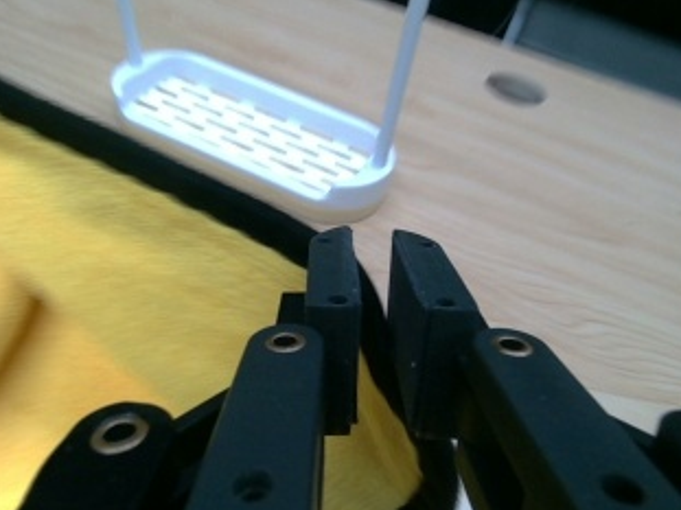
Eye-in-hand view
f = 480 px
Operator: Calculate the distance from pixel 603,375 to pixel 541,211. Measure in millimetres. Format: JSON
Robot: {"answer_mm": 108}
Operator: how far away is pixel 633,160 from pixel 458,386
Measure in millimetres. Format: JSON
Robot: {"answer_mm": 336}
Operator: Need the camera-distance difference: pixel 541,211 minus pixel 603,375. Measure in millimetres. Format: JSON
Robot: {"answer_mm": 74}
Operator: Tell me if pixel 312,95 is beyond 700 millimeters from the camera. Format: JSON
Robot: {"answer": false}
